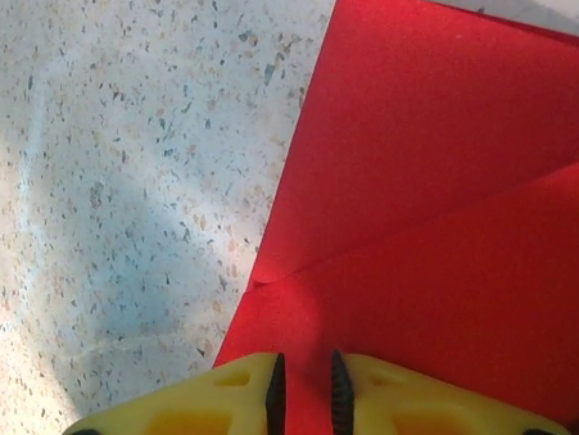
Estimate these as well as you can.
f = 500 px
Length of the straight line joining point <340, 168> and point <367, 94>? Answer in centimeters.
1.4 centimeters.
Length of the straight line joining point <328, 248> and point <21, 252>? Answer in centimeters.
15.5 centimeters.
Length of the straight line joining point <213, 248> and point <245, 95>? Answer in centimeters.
3.7 centimeters.
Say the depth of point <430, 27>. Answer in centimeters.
7.9 centimeters.
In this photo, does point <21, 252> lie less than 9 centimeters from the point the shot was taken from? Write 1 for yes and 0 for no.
0
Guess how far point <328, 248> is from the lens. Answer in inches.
3.8 inches.
